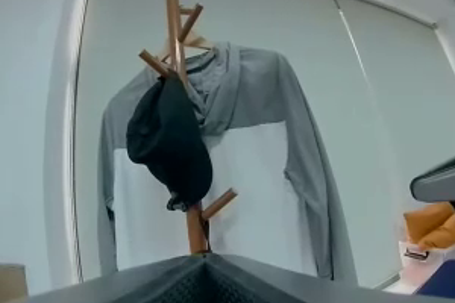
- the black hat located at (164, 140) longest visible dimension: 22.2 centimetres
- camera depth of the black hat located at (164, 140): 34.0 centimetres
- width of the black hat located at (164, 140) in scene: 11.8 centimetres
